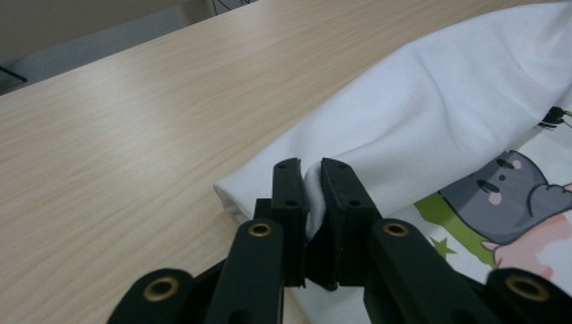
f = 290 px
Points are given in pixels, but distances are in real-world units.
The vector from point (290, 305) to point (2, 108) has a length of 32.7 centimeters.
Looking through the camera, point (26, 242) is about 17.6 centimeters away.
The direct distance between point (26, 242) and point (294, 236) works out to 19.0 centimeters.
